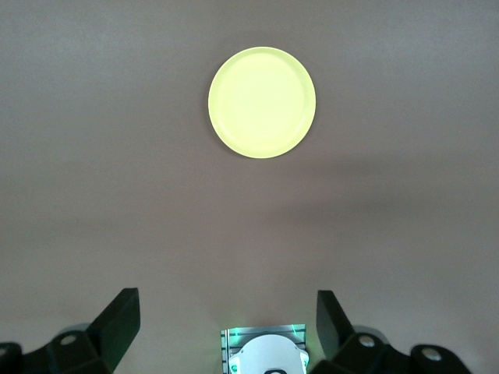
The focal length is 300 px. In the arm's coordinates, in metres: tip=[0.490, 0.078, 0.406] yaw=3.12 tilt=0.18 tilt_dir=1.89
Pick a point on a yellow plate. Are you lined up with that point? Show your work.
Yellow plate: pixel (262, 93)
Where the gripper would land: (229, 159)
Error right in the picture ≈ 0.060 m
Error up in the picture ≈ 0.113 m
Picture right, in the arm's axes = (cos(yaw), sin(yaw)) = (cos(3.12), sin(3.12)) = (-1.000, 0.022)
Picture up, in the arm's axes = (-sin(yaw), cos(yaw)) = (-0.022, -1.000)
Move = error right × picture right + error up × picture up = 0.060 × (-1.000, 0.022) + 0.113 × (-0.022, -1.000) = (-0.062, -0.112) m
New position = tip + move = (0.490, 0.078) + (-0.062, -0.112) = (0.428, -0.034) m
Length of the move = √((-0.062)² + (-0.112)²) = 0.128 m
Lined up (within 0.02 m)? 0.128 ≥ 0.02, so no
